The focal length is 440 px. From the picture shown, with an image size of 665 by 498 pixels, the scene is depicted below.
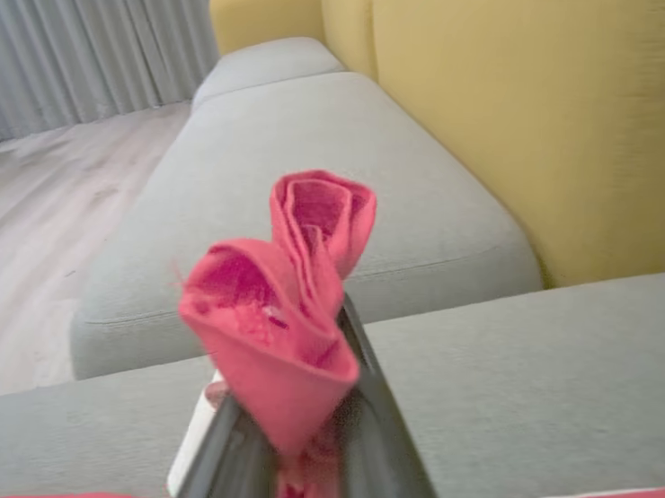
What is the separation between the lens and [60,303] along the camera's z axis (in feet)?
3.710

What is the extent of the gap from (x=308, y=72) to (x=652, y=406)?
4.745ft

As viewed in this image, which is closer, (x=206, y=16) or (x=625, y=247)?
(x=625, y=247)

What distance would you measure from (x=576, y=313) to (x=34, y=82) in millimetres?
3870

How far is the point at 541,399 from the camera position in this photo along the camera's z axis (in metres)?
0.262

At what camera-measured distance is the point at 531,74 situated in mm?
505

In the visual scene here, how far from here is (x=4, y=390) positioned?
0.870 metres

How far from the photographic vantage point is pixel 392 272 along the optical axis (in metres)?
0.472

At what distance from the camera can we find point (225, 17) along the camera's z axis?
2428 millimetres

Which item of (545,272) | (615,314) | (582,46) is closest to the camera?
(615,314)

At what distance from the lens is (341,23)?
1.771 metres

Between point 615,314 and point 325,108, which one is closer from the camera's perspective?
point 615,314

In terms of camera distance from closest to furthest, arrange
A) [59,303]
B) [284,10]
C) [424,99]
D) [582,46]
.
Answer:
[582,46], [424,99], [59,303], [284,10]

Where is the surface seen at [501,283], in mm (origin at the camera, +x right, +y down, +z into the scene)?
(183, 38, 489)

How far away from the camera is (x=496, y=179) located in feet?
2.019

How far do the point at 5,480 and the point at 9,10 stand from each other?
377.7cm

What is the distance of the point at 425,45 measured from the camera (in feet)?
2.859

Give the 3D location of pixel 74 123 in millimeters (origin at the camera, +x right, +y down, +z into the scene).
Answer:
(-1983, -968, 3292)

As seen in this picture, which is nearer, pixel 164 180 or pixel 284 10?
pixel 164 180

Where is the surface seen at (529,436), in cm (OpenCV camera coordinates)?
(10.7, 10.2, 24.0)

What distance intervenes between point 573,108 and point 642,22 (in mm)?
92

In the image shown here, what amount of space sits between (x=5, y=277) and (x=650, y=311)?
159.6 cm

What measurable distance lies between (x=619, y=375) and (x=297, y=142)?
24.55 inches
